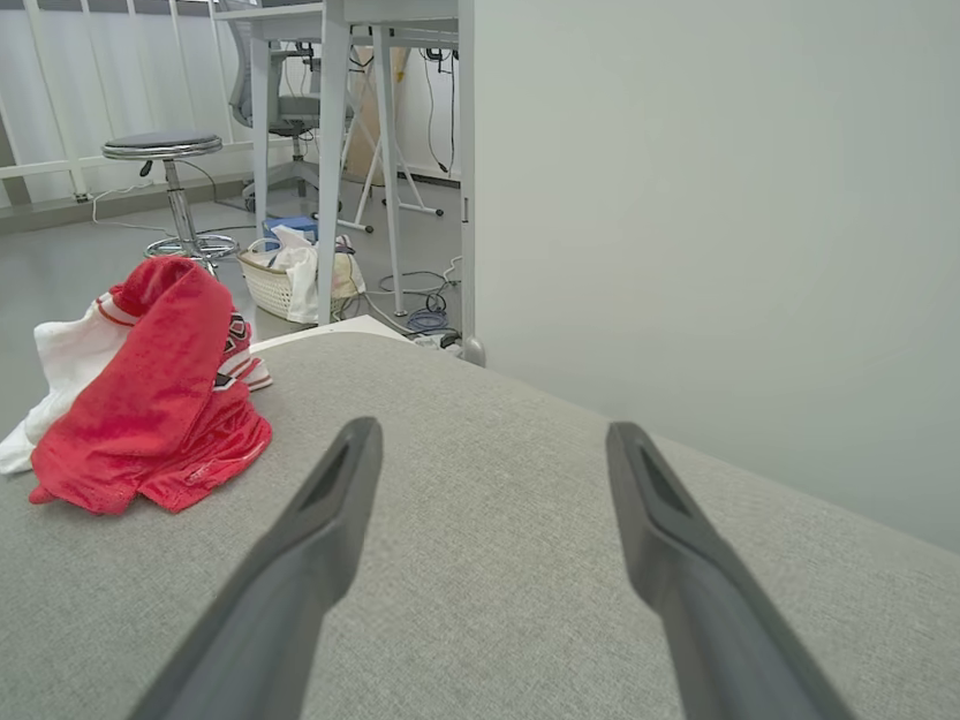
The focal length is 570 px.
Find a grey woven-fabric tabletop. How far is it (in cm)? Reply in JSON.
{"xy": [475, 514], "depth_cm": 35.7}
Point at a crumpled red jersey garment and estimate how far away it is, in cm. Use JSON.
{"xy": [142, 432], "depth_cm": 37.1}
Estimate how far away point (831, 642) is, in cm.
27.6
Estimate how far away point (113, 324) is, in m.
0.416
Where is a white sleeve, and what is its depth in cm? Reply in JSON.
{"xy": [66, 370], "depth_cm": 42.2}
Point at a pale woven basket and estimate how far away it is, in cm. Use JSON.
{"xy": [274, 294], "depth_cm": 155.7}
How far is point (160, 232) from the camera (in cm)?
259.3
